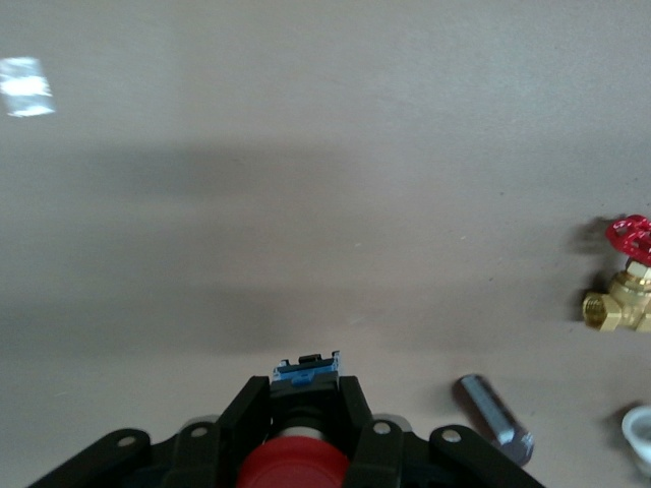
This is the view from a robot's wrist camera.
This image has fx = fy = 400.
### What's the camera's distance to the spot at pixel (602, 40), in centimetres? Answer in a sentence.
The camera sees the spot at pixel (602, 40) at a depth of 22 cm.

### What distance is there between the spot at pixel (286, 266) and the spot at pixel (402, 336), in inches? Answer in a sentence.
A straight line from the spot at pixel (286, 266) to the spot at pixel (402, 336) would be 4 in long.

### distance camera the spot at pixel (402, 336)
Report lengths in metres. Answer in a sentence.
In this image, the depth of the spot at pixel (402, 336) is roughly 0.28 m.

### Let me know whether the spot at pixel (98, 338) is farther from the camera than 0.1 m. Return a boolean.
True

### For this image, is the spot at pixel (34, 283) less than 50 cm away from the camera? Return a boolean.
True

